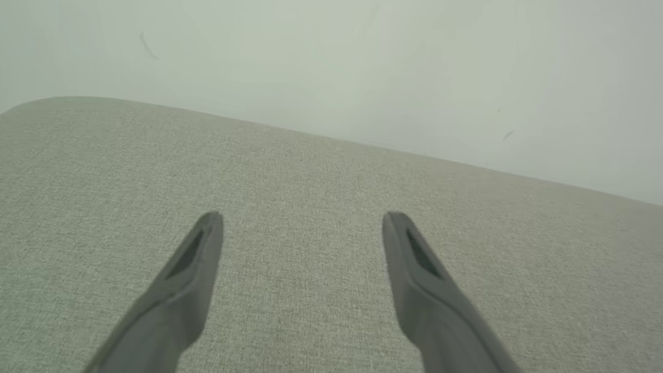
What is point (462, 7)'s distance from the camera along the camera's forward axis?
0.550 metres

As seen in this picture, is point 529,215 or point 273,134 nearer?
point 529,215

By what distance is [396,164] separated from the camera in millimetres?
426

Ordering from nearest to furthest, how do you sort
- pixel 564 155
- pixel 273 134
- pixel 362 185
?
pixel 362 185 → pixel 273 134 → pixel 564 155

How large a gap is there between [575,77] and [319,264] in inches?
21.25

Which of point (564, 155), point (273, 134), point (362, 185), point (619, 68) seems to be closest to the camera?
point (362, 185)

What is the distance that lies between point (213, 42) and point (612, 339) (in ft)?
1.786

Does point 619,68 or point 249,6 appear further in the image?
point 619,68

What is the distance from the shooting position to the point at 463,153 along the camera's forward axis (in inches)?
25.92

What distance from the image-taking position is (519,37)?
0.572 m

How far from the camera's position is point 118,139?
35.0cm

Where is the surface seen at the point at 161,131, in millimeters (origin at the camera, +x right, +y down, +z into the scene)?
(-165, -53, 376)

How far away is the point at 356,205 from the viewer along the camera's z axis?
1.092 feet

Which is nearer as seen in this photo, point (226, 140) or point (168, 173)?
point (168, 173)

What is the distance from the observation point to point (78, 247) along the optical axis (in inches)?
9.19

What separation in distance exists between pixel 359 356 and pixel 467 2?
500 mm

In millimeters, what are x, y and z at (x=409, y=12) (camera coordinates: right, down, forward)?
(105, -235, 550)

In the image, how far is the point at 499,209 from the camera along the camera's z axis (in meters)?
0.388

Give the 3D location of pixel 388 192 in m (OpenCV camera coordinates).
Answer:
(0.050, 0.006, 0.362)

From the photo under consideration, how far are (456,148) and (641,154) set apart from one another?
300 millimetres

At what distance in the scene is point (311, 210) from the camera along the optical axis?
313 millimetres

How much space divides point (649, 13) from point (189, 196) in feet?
2.138

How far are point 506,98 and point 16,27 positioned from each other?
72.5 cm
